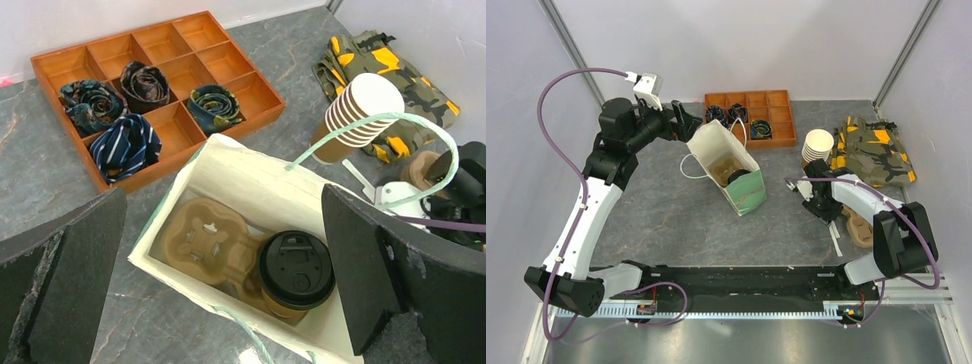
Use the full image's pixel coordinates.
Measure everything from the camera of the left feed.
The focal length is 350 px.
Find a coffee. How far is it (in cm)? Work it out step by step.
Position in the image: (295, 271)
Endpoints: (286, 230), (304, 310)
Apparent size = √((304 − 286)² + (310 − 230)²) = 82 px
True size ≈ 8.5 cm
Distance = focal length × true size / apparent size = 350 × 8.5 / 82 = 36.3 cm
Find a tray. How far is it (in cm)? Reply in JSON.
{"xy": [205, 240], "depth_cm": 50.5}
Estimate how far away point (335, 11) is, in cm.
92.9
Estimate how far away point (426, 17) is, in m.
0.76
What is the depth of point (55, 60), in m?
0.57
